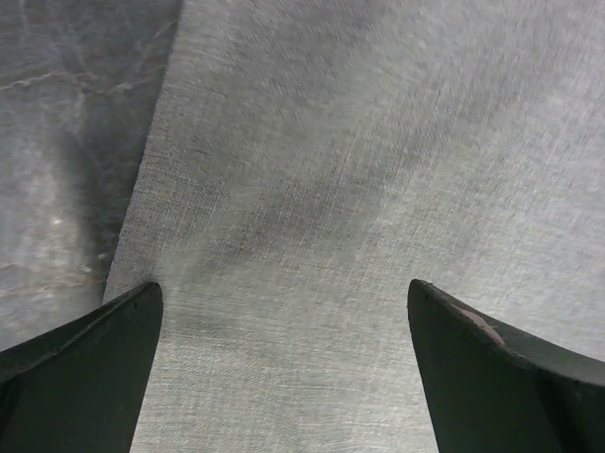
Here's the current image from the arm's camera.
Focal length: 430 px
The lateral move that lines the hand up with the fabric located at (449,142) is 6.3 centimeters to the right.
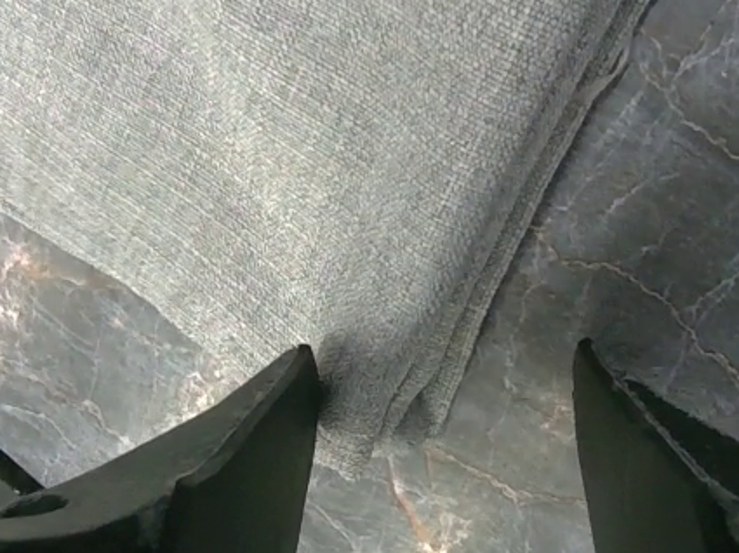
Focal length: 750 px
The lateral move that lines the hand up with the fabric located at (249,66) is 4.0 centimeters to the left.
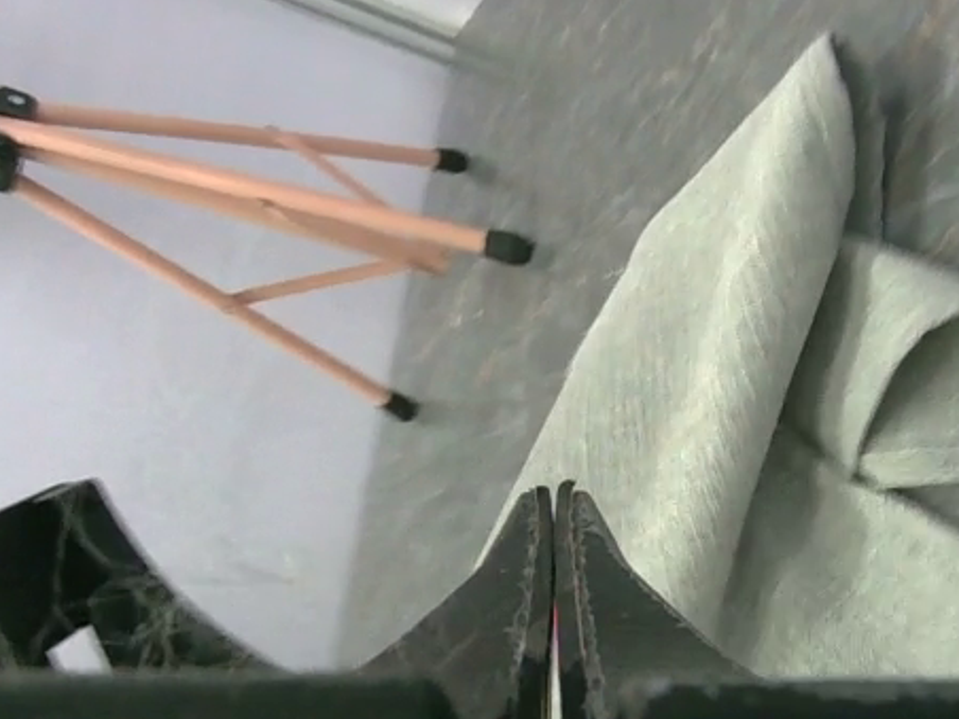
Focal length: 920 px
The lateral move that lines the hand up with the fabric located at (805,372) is 7.3 centimeters to the right.
